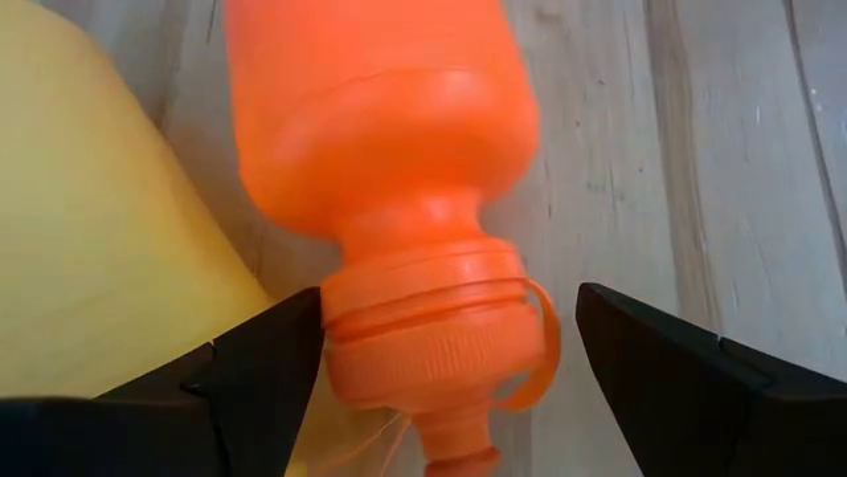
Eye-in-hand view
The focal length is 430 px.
Question: A sideways reach starts at the cap at pixel (430, 330) and ends at the yellow bottle at pixel (107, 239). Which image direction is that, right or left?
Answer: Left

Question: If someone looks at a mirrored copy of this photo, which side, right or left, should they search for the yellow bottle at pixel (107, 239)?
Answer: Right

Question: Trimming the image upward from its lower edge, which of the yellow bottle at pixel (107, 239) or the cap at pixel (430, 330) is the first to be trimmed off?
Answer: The cap

